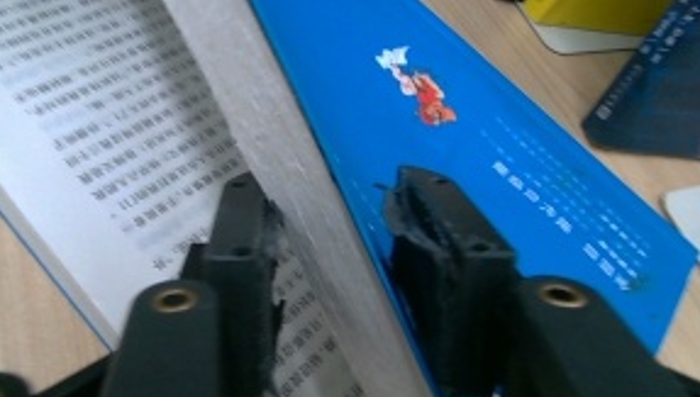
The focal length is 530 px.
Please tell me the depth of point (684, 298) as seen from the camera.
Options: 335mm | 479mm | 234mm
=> 234mm
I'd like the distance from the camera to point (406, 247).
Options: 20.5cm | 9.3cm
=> 9.3cm
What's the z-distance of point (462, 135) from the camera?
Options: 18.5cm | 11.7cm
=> 18.5cm
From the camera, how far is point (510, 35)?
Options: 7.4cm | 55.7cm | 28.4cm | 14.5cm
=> 28.4cm
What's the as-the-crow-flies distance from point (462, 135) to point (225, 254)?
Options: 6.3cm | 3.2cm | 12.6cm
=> 12.6cm
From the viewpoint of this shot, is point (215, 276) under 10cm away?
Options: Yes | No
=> Yes
